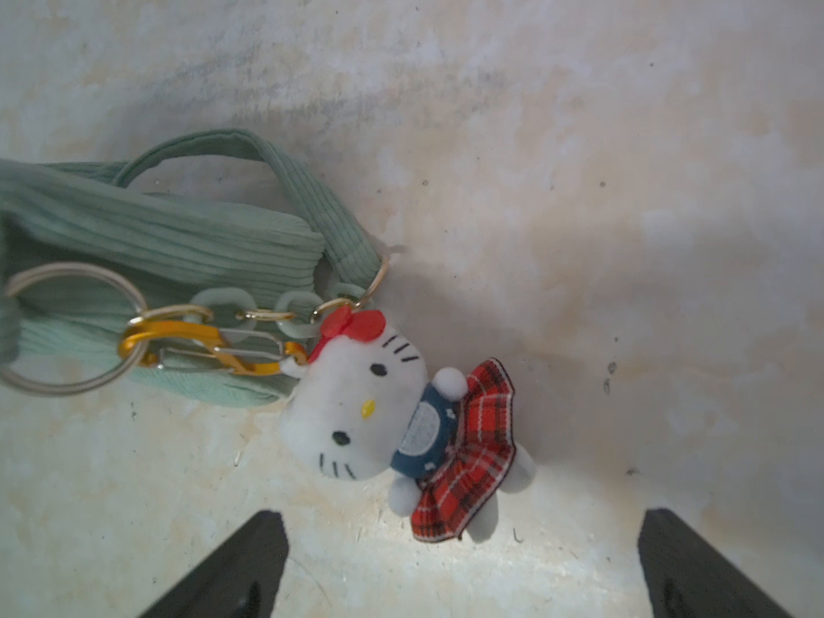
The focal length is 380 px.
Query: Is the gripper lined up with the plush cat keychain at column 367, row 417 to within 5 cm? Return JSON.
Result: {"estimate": true}
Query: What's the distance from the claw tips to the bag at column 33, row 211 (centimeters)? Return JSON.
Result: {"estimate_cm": 16.4}
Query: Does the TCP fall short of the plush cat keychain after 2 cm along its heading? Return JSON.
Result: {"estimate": true}
